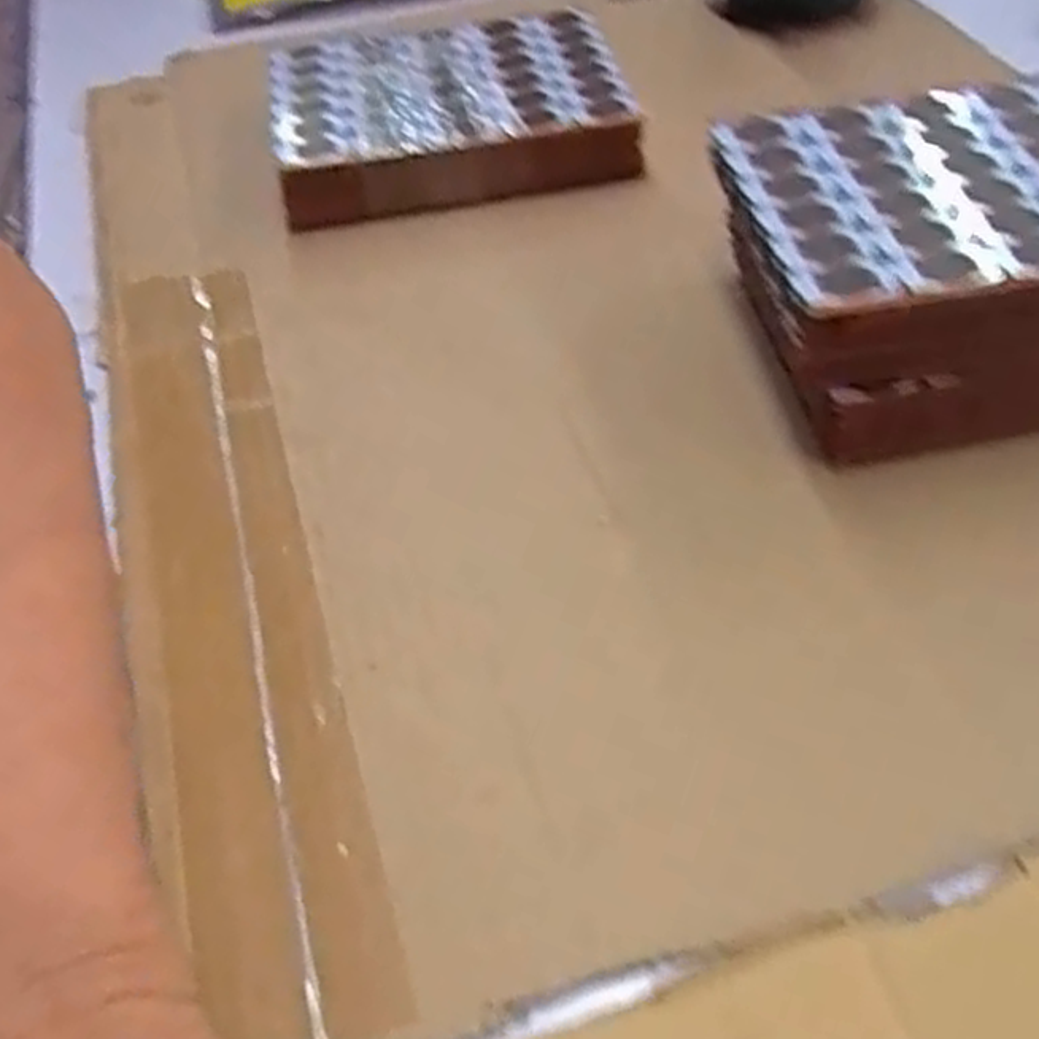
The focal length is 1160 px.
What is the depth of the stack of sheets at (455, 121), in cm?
51.7
